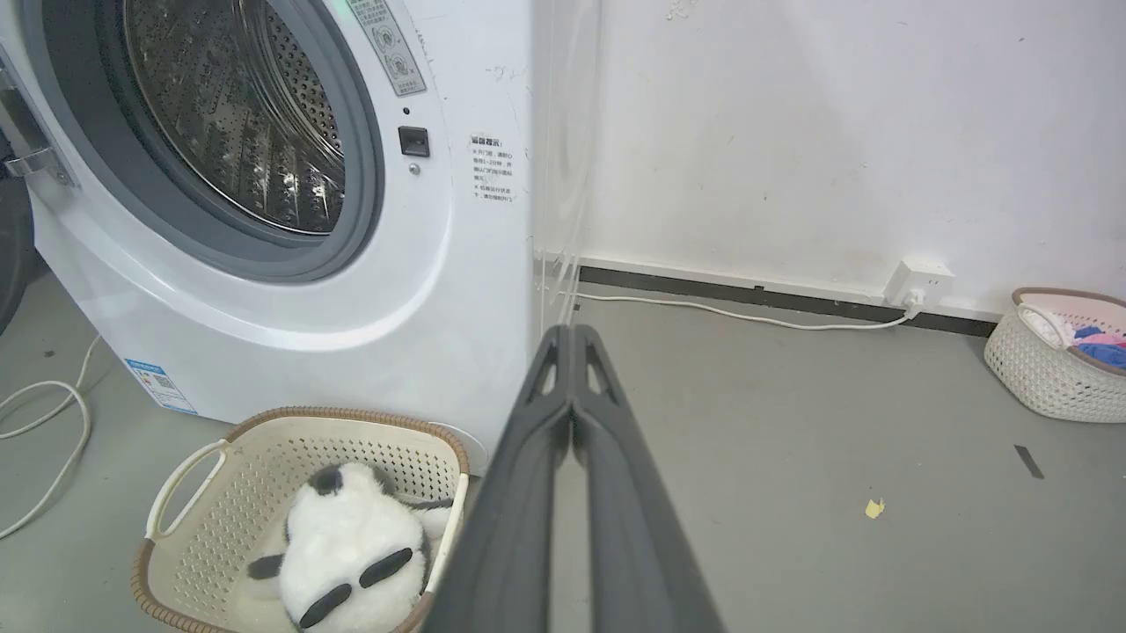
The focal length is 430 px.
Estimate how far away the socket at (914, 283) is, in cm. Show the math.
Real span ≈ 11.7 cm
Opposite edges: (889, 279), (951, 290)
Span in the image = √((951 − 889)² + (290 − 279)²) = 63 px
Distance from the camera = focal length × real span / span in the image = 430 × 11.7 / 63 = 79.9 cm
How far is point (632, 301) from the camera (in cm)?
96.4
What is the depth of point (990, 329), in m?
0.889
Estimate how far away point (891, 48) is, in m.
0.646
